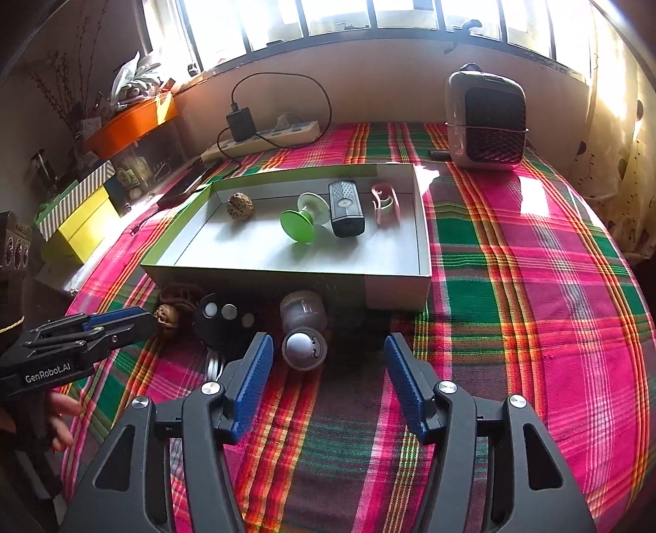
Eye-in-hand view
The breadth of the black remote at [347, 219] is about 0.026 m.
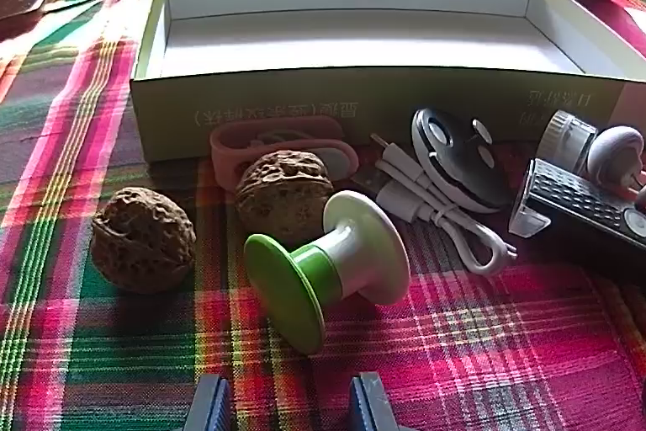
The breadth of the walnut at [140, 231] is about 0.029 m.
